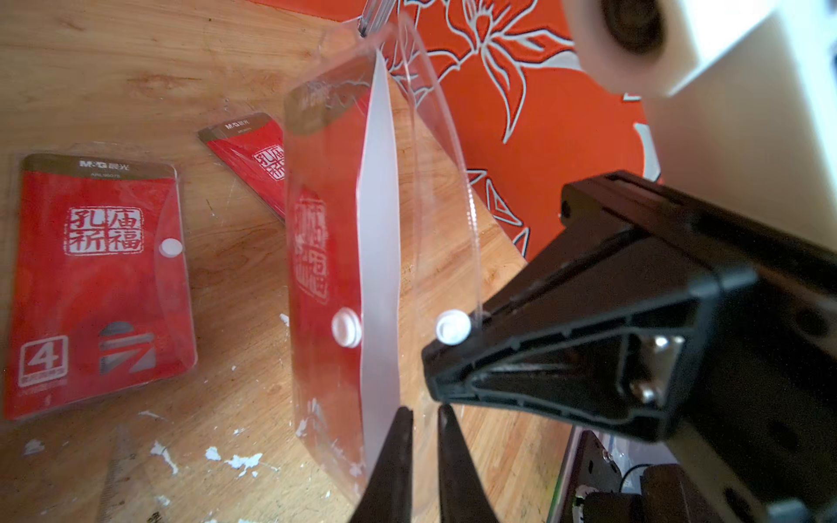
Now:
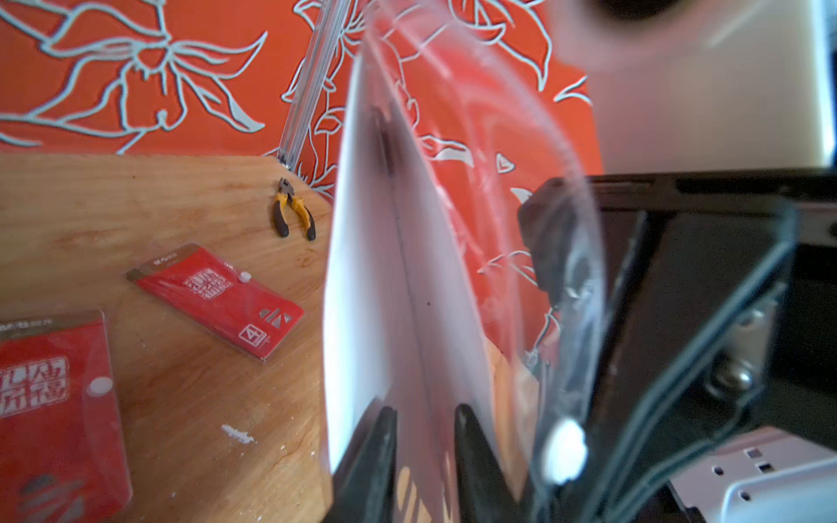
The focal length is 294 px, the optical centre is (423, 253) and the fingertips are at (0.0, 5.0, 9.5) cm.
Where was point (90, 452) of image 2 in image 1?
[161, 309]
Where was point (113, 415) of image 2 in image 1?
[182, 278]
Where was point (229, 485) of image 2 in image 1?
[283, 373]
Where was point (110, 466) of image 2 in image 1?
[178, 328]
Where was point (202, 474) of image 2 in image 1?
[260, 356]
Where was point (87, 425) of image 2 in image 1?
[159, 282]
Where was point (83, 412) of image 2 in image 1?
[155, 269]
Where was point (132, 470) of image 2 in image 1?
[198, 335]
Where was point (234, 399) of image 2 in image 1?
[293, 290]
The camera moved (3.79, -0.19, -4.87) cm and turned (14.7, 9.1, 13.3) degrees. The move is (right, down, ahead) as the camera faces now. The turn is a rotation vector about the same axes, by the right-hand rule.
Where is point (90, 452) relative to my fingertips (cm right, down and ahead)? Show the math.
Same point in image 1: (161, 309)
Lens distortion: small, but non-square pixels can throw off triangulation
Depth ≈ 19.5 cm
Right of the camera ≈ -22.2 cm
Down from the camera ≈ 12.4 cm
Offset = (right, down, depth) - fingertips = (-22.2, 12.4, 19.5) - (0.0, 5.0, 9.5) = (-22.2, 7.4, 10.0) cm
Between the fingers? no
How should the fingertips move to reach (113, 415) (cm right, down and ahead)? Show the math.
Same point in image 1: (182, 278)
Lens distortion: small, but non-square pixels can throw off triangulation
Depth ≈ 21.4 cm
Right of the camera ≈ -22.7 cm
Down from the camera ≈ 11.1 cm
Offset = (right, down, depth) - fingertips = (-22.7, 11.1, 21.4) - (0.0, 5.0, 9.5) = (-22.7, 6.1, 11.9) cm
Between the fingers? no
